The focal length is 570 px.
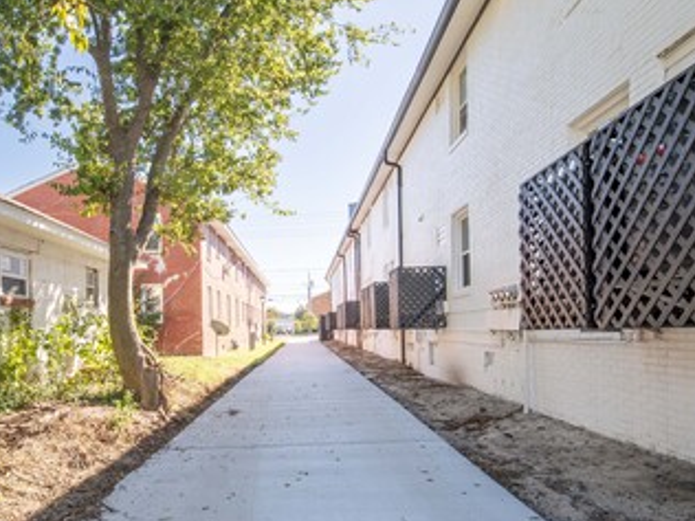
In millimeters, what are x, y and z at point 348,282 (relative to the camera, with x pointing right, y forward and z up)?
(-100, 27069, -1245)

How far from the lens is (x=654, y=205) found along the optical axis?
152 inches

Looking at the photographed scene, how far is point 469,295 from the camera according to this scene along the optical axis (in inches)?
364

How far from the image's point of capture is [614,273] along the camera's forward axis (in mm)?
4306

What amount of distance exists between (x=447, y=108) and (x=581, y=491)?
845 centimetres

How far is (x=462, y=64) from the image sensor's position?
10403 millimetres

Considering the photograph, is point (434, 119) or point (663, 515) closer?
point (663, 515)

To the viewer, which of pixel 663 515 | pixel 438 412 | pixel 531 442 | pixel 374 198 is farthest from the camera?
pixel 374 198

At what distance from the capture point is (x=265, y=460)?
4724mm

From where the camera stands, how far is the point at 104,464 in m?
4.54

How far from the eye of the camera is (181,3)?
6.45m

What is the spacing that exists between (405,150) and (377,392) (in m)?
7.38

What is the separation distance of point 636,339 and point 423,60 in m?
6.95

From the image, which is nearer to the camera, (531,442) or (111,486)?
(111,486)

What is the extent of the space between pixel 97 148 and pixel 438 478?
22.0 feet

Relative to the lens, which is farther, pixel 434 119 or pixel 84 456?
pixel 434 119

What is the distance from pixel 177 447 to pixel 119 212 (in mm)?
3544

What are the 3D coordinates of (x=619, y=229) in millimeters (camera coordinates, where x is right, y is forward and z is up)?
(1909, 4284, 176)

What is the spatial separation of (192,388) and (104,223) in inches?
465

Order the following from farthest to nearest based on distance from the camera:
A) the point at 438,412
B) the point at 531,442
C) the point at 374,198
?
the point at 374,198 > the point at 438,412 > the point at 531,442

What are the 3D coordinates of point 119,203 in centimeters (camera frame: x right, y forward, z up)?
(-304, 739, 71)

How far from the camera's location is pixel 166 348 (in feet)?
58.1

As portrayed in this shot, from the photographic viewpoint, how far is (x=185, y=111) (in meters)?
7.92
